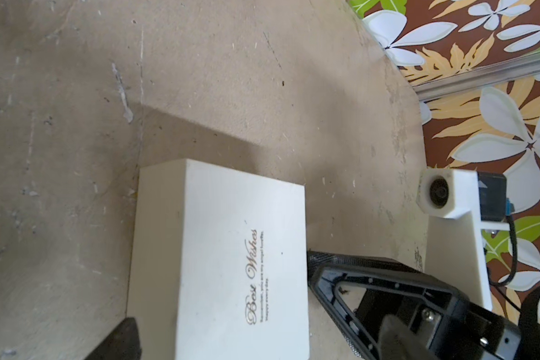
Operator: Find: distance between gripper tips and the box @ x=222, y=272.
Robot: I estimate 1.6 inches.
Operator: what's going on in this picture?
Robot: a white box with fancy writing on it sits on a scuffed, light-colored surface, next to a black mechanical part and a white mount holding a small camera, with flowery fabric or paper behind.
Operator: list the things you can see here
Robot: white box, black mechanical part, small camera on a white mount, cable, floral-patterned backdrop
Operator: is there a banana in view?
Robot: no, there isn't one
